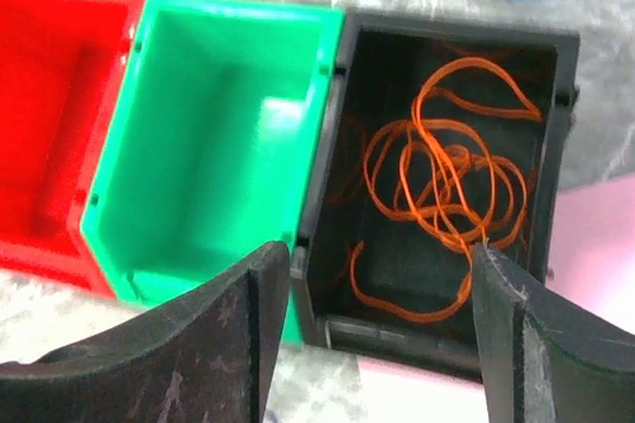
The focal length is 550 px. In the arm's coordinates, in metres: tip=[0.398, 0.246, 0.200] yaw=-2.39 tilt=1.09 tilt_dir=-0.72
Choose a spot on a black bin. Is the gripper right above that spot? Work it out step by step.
Black bin: at (462, 27)
Spot straight below the gripper: (448, 284)
Gap right in the image ≈ 0.016 m
Gap up in the image ≈ 0.124 m
Image right, in the arm's axes = (cos(yaw), sin(yaw)) = (cos(-2.39), sin(-2.39)) = (-0.731, -0.683)
Image up, in the arm's axes = (-sin(yaw), cos(yaw)) = (0.683, -0.731)
Move = gap right × image right + gap up × image up = 0.016 × (-0.731, -0.683) + 0.124 × (0.683, -0.731) = (0.073, -0.102) m
New position = tip + move = (0.398, 0.246) + (0.073, -0.102) = (0.471, 0.144) m
Length of the move = √(0.073² + (-0.102)²) = 0.125 m
Lined up (within 0.02 m)? 0.125 ≥ 0.02, so no
